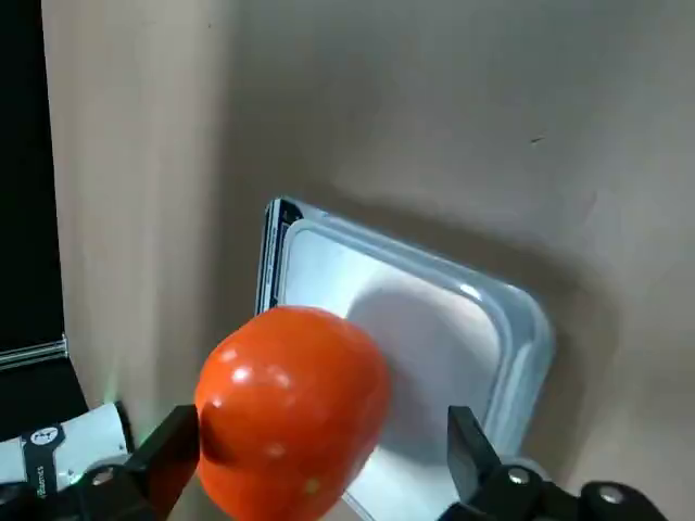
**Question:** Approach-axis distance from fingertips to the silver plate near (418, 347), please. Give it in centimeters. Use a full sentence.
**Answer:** Measured along the approach axis, the fingertips are short of the silver plate near (418, 347) by 3cm.

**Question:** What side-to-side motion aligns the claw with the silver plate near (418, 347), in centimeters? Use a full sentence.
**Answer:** The left-right offset of the silver plate near (418, 347) with respect to the end effector is 4cm to the right.

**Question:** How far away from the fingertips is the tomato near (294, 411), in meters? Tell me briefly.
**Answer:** Straight-line range from the fingertips to the tomato near (294, 411): 0.02m.

